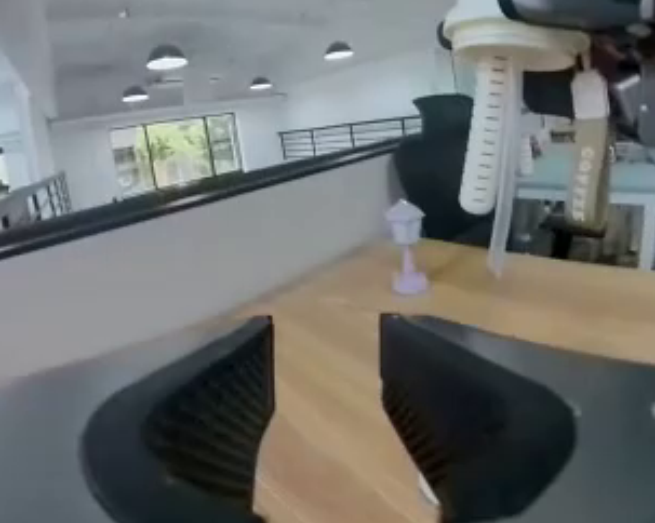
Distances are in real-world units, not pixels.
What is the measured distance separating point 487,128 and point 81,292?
0.67 m

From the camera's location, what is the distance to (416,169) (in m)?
1.00

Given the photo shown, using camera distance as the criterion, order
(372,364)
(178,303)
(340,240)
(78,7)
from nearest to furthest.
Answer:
(372,364) → (178,303) → (340,240) → (78,7)

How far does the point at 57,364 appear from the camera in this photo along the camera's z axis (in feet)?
1.73

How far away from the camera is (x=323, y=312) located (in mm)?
677

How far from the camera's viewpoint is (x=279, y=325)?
660 mm

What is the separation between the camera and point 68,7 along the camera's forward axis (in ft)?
9.95

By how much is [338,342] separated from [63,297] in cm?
49.5

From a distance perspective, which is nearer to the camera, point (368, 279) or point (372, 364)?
point (372, 364)

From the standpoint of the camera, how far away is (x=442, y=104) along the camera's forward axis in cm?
100.9

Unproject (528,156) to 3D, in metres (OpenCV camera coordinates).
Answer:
(0.919, -0.429, 1.281)

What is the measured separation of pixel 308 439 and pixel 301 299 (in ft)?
1.18

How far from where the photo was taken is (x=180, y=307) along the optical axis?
0.66 meters

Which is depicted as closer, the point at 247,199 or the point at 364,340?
the point at 364,340

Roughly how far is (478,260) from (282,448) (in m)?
0.58

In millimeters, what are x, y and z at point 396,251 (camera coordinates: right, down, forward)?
(188, -23, 892)

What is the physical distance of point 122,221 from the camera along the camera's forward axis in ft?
1.81

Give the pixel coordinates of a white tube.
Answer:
[489, 137]
